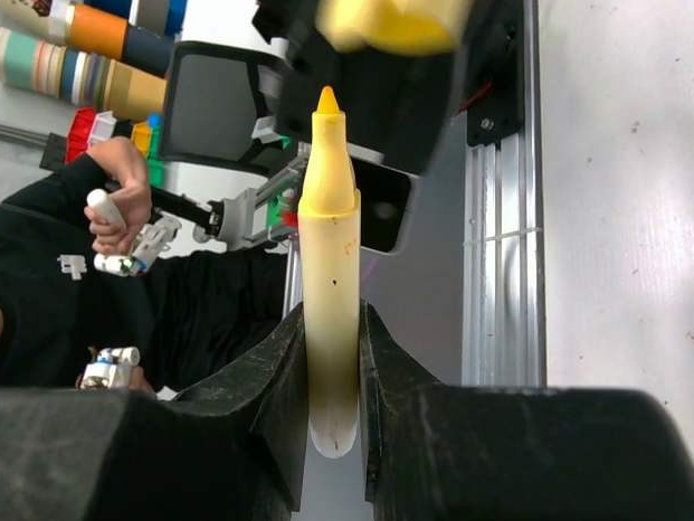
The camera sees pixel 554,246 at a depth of 387 mm.
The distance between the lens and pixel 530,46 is 442 mm.
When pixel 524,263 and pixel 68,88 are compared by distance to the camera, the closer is pixel 524,263.
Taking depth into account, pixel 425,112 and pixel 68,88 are 2539 mm apart.
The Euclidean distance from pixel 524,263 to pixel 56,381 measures 921 mm.
